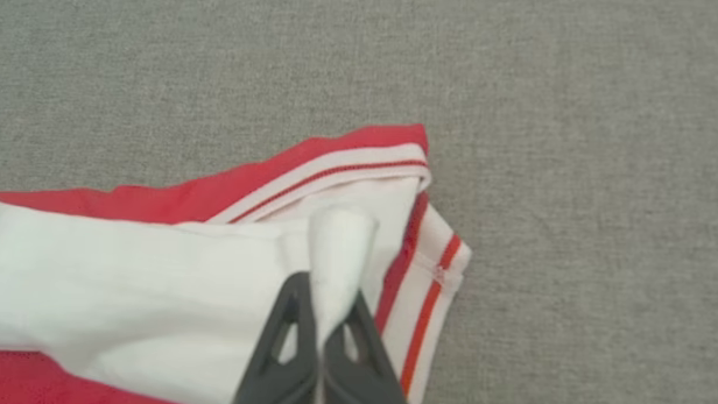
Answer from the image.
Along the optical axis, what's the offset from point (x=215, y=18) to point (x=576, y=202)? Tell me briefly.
Looks like -63 millimetres.

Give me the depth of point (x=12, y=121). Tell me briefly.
About 237 millimetres.

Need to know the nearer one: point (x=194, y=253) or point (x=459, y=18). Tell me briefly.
Point (x=194, y=253).

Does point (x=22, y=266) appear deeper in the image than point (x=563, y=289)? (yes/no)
No

